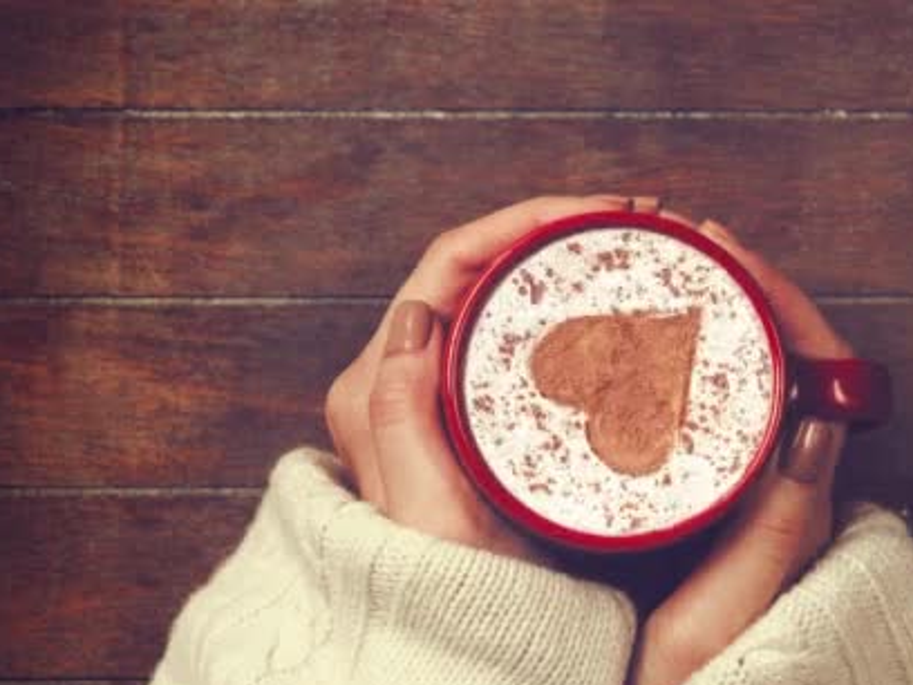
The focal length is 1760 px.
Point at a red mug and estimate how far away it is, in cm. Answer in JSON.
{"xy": [791, 388], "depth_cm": 48.4}
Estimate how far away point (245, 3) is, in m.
0.592
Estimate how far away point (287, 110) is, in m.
0.596
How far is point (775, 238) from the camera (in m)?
0.601
